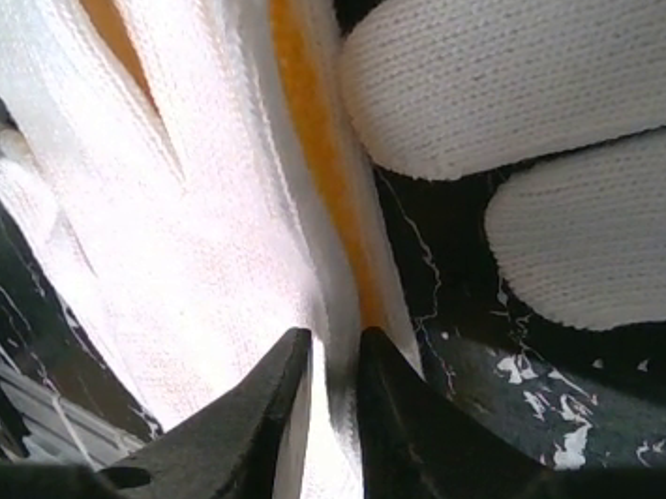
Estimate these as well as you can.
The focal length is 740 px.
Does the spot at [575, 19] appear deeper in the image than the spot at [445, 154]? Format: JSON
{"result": false}
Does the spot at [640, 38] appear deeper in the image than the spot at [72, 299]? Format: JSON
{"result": false}
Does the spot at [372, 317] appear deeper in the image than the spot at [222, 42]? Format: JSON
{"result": true}
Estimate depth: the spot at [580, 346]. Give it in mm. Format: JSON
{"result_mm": 129}
